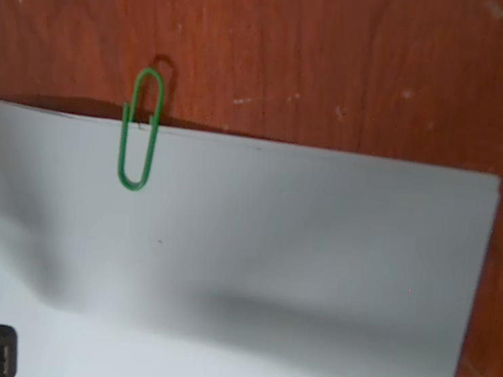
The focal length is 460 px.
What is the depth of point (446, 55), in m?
0.076
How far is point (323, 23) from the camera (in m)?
0.084
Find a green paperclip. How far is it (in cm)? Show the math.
Location: (127, 108)
Opposite edges: (127, 188), (149, 67)
Size in the image = √((149 - 127)² + (188 - 67)²) = 123 px
Physical size ≈ 2.8 cm
Distance from the camera = focal length · physical size / size in the image = 460 · 2.8 / 123 = 10.5 cm
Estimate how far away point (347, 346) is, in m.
0.097
